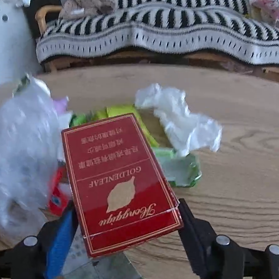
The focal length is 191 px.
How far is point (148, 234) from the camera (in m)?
0.093
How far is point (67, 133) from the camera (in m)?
0.129
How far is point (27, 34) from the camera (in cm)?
125.1
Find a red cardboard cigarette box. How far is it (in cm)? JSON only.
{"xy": [117, 183], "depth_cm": 10.9}
